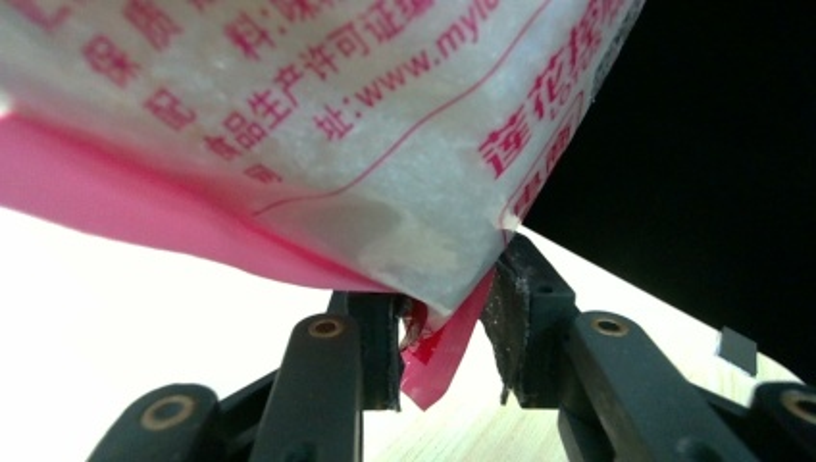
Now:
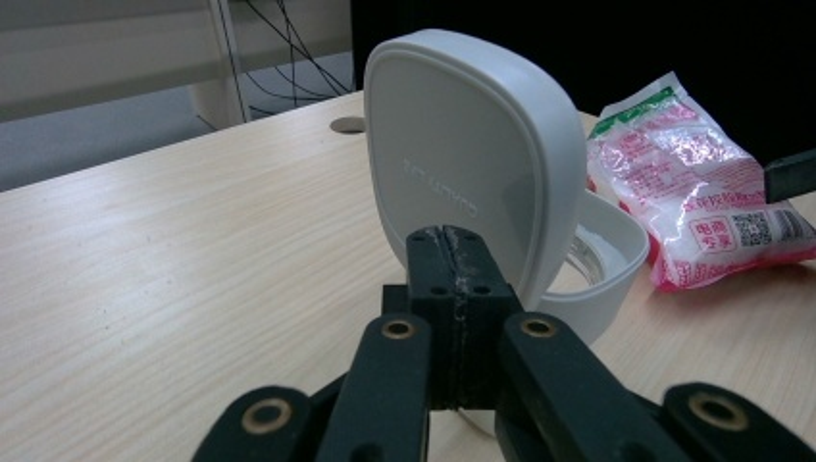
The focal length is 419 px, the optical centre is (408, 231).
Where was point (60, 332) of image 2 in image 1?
out of view
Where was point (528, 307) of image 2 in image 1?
on the gripper
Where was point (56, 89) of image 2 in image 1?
out of view
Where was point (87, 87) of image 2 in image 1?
out of view
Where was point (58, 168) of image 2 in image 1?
out of view
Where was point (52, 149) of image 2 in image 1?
out of view
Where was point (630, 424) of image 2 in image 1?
on the gripper
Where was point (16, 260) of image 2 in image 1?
out of view
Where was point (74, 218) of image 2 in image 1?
out of view
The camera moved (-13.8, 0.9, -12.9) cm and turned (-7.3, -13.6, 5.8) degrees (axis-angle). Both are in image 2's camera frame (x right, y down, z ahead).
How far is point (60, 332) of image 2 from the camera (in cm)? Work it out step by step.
Same point in image 1: out of view, so can't triangulate
Depth ~ 24.3 cm
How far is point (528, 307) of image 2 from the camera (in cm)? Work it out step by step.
Same point in image 1: it moves with the camera, so can't triangulate
Depth ~ 8.8 cm
